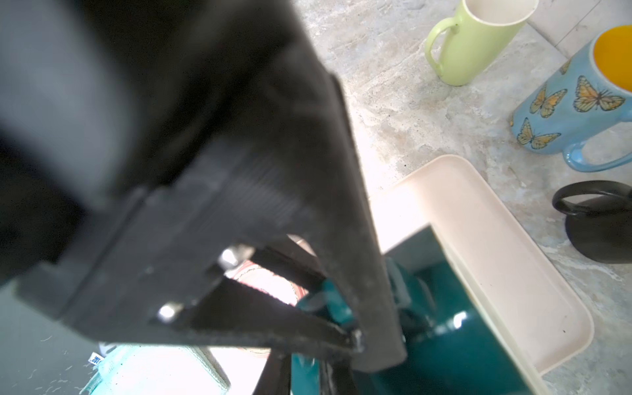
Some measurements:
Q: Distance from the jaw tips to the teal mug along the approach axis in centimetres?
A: 21.7cm
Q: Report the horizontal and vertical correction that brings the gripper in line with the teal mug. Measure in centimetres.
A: right 30.8cm, then up 8.0cm
